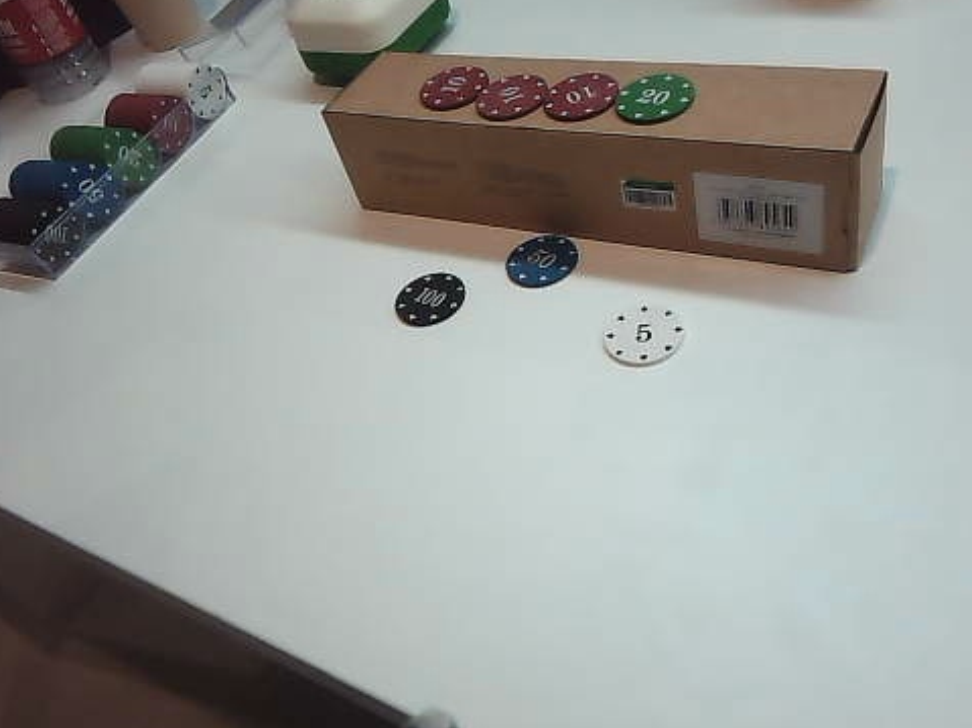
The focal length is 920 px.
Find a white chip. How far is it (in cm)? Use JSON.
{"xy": [648, 333], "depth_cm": 43.6}
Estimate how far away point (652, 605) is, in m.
0.343
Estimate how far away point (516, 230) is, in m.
0.515
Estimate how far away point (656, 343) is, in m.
0.431
